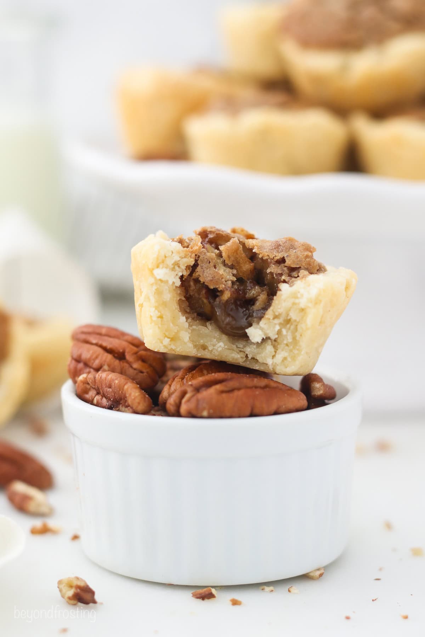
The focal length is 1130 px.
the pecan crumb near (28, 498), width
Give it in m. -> I'd put it at 0.008 m.
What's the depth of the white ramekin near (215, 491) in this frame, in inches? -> That's 10.0 in.
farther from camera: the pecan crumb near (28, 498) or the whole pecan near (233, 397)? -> It would be the pecan crumb.
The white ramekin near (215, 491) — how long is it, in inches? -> I'd guess 2.4 in.
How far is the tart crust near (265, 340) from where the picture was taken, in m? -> The depth is 0.261 m.
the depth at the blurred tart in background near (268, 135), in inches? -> 14.7 in.
